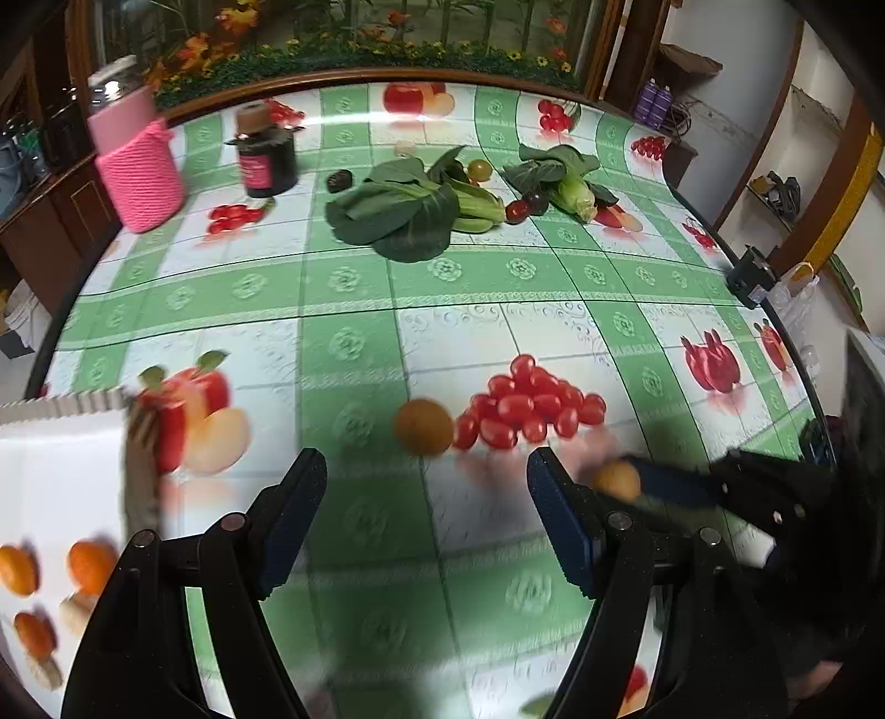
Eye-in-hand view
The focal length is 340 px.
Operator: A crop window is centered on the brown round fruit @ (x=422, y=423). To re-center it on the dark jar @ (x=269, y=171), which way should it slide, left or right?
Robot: Left.
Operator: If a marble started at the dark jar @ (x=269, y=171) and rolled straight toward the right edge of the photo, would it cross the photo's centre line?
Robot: Yes.
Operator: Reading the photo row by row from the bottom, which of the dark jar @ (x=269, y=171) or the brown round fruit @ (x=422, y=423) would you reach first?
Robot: The brown round fruit.
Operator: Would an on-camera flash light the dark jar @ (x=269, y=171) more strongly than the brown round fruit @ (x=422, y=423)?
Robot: No.
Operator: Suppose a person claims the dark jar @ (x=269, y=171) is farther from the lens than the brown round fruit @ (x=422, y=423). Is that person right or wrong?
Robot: Right.
